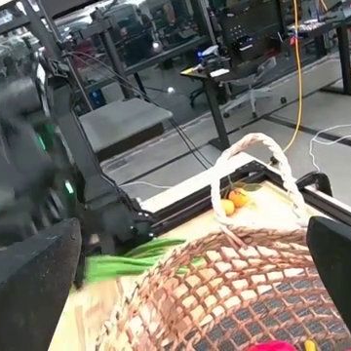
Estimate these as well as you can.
[request] Compute the depth of the basket near (242, 283) in camera coordinates. Report lengths in cm.
[reply] Roughly 42.4 cm.
[request] What's the gripper-frame vertical offset between the gripper's line and the basket near (242, 283) in cm?
[reply] Target offset 22.9 cm down.
[request] How far left or right of the fingertips is the basket near (242, 283) in cm?
[reply] Probably 8.7 cm right.
